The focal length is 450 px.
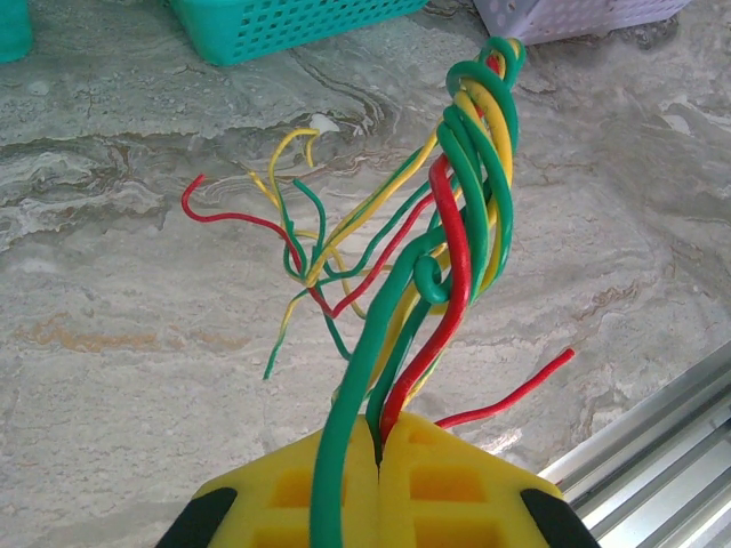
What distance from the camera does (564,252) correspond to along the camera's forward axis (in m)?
0.36

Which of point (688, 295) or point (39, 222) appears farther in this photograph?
point (688, 295)

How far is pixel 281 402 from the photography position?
0.902ft

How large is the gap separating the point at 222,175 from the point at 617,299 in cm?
32.4

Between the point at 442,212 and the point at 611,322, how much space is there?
1.114 ft

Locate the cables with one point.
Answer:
[464, 194]

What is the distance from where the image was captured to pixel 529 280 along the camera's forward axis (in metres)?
0.35

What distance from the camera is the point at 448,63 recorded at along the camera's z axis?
37.7cm

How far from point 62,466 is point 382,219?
239mm

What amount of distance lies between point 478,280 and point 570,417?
11.76 inches

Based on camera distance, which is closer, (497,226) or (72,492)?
(497,226)

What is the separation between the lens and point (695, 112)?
455 mm

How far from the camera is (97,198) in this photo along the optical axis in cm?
27.2

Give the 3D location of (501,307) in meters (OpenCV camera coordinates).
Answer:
(0.098, 0.025, 0.335)

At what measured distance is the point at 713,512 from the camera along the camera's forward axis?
347 mm

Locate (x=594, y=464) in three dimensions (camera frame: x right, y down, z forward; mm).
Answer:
(165, 140, 328)

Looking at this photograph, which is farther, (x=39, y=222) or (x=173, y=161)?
(x=173, y=161)

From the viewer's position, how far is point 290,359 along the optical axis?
0.928 feet
